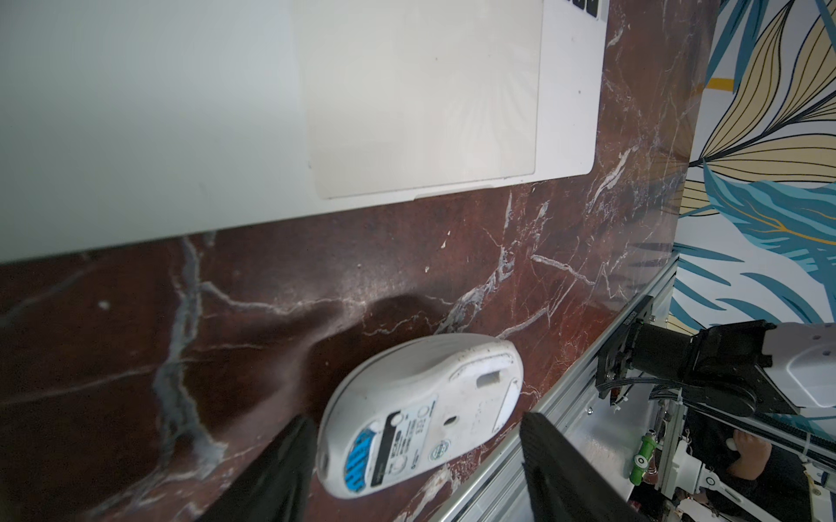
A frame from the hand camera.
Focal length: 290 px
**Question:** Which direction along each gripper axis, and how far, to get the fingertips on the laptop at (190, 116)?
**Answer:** left by 58 mm; up by 85 mm; forward by 19 mm

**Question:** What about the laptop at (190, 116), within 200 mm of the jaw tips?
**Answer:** yes

